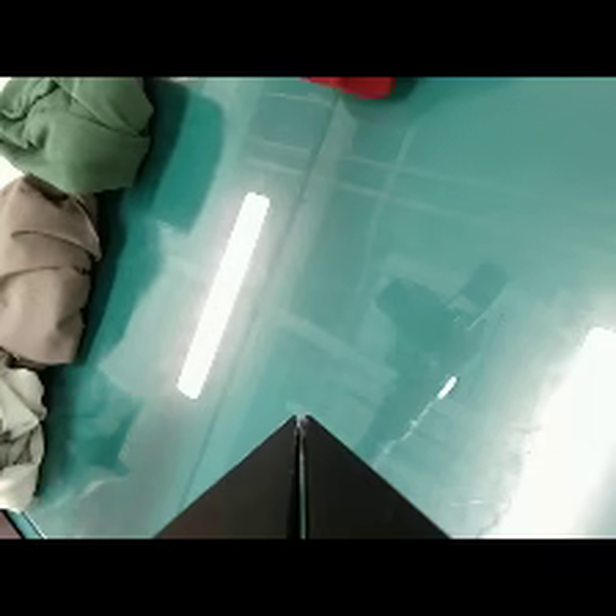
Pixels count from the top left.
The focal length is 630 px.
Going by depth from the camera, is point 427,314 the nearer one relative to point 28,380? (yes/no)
Yes

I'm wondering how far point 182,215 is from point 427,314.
The direct distance between point 427,314 and point 182,215 works out to 28.1 centimetres.

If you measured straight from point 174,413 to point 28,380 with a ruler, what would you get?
The direct distance between point 174,413 and point 28,380 works out to 20.2 centimetres.

